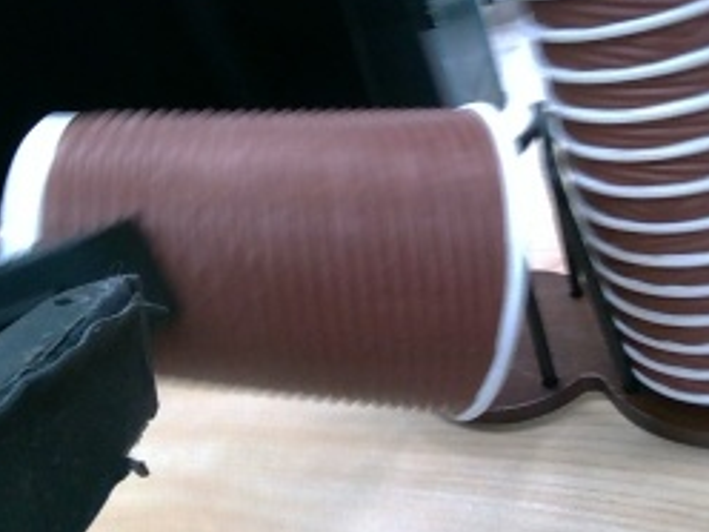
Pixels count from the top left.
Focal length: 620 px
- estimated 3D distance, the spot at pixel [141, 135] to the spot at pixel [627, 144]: 14 cm
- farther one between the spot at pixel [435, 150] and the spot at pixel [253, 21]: the spot at pixel [253, 21]
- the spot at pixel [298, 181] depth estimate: 14 cm
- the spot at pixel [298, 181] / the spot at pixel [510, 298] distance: 5 cm
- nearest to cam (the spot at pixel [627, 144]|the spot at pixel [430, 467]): the spot at pixel [627, 144]
